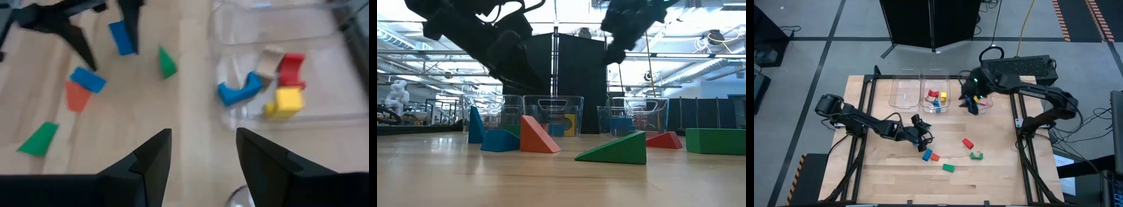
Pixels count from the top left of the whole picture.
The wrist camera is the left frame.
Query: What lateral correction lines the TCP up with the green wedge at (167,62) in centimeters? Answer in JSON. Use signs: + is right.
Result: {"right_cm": -4.4}
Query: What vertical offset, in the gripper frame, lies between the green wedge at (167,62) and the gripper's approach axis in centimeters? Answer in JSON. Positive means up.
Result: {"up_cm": 0.8}
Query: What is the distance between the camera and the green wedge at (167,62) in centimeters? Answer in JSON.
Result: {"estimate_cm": 32.9}
